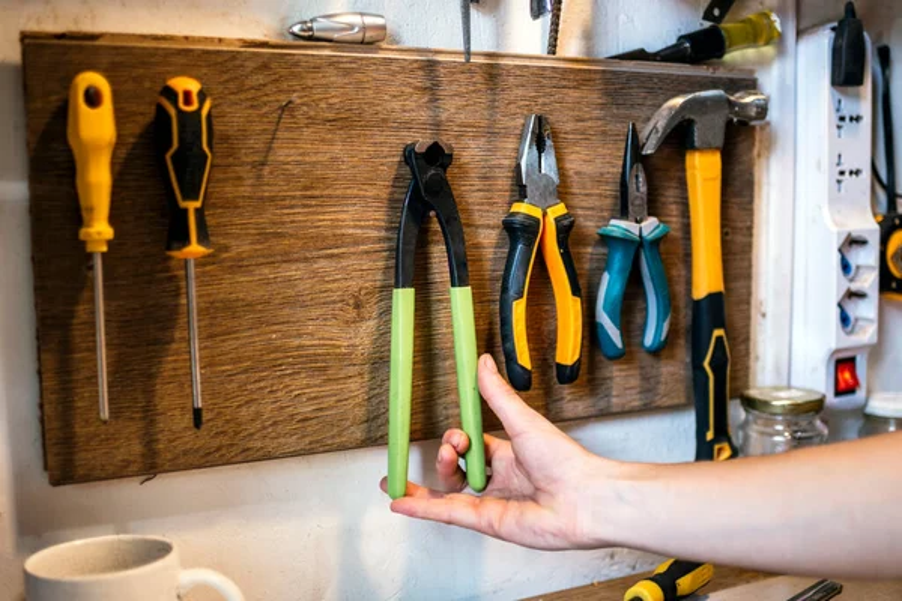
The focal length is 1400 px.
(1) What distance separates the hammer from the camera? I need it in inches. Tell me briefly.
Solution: Approximately 42 in.
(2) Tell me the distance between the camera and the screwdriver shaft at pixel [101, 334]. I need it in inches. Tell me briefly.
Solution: Roughly 35 in.
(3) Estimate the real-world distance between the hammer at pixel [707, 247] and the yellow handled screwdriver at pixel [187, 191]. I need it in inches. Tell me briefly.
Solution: Close to 16 in.
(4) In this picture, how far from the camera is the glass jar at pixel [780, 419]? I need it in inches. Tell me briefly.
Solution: Roughly 43 in from the viewpoint.
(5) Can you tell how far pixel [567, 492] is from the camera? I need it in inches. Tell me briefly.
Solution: It's about 35 in away.
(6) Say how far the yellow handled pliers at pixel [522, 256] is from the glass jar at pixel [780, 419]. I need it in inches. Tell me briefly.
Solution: ~11 in
